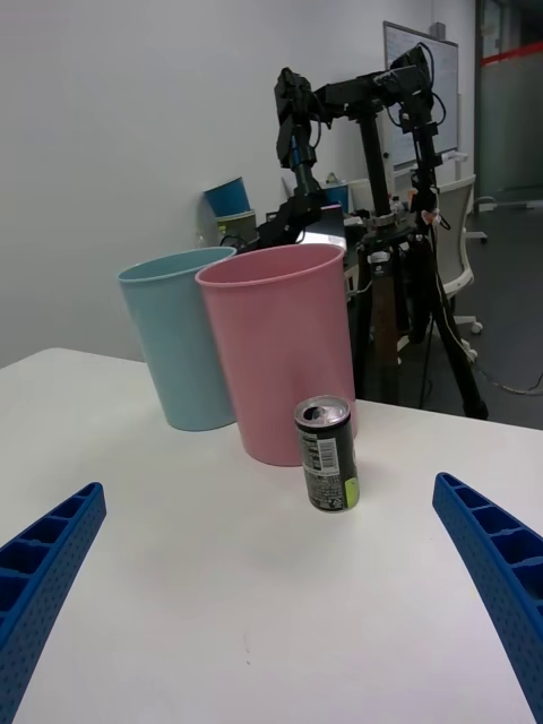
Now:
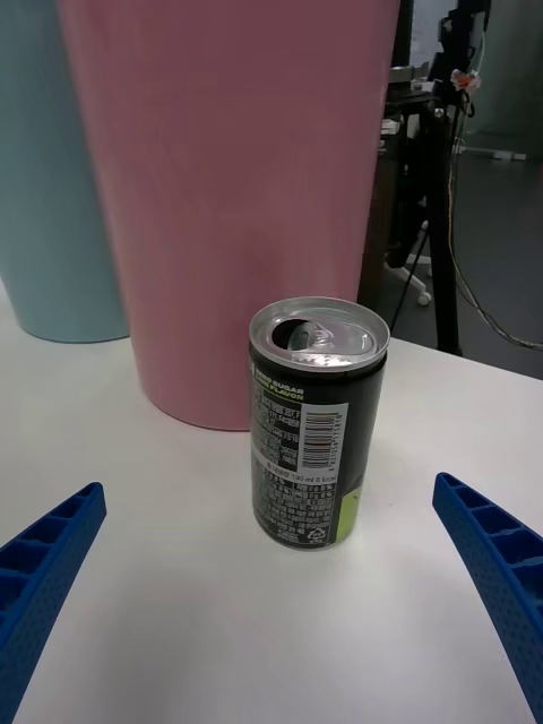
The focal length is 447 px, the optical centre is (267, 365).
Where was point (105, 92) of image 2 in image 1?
[226, 326]
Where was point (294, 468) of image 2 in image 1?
[320, 469]
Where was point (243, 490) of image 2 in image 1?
[304, 491]
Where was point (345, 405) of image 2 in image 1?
[334, 438]
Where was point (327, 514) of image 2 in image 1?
[339, 490]
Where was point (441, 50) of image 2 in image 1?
[416, 192]
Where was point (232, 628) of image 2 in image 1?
[303, 542]
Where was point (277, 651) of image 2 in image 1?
[322, 548]
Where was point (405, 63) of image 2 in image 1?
[388, 212]
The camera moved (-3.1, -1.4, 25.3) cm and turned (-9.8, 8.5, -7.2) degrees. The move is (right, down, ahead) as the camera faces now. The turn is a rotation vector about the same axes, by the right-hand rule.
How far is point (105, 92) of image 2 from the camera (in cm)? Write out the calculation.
Match in image 1: (226, 326)
Lens distortion: small
Without the rotation = (226, 326) rotated by (9.8, -8.5, 7.2) degrees = (166, 236)
Disparity in y = 236 − 92 = 144 px
Pixels from centre = 236 − 365 = -129 px
Depth = (focal length × move down − pixels from centre × move ahead) ÷ disparity = (447 × (-1.4) − (-129) × 25.3) ÷ 144 = (-625.8 − (-3263.7)) ÷ 144 = 2637.9 ÷ 144 = 18.3 cm
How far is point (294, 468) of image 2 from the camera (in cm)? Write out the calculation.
Match in image 1: (320, 469)
Lens distortion: small
Without the rotation = (320, 469) rotated by (9.8, -8.5, 7.2) degrees = (245, 392)
Disparity in y = 392 − 468 = -76 px
Pixels from centre = 392 − 365 = 27 px
Depth = (focal length × move down − pixels from centre × move ahead) ÷ disparity = (447 × (-1.4) − 27 × 25.3) ÷ (-76) = (-625.8 − 683.1) ÷ (-76) = -1308.9 ÷ (-76) = 17.2 cm
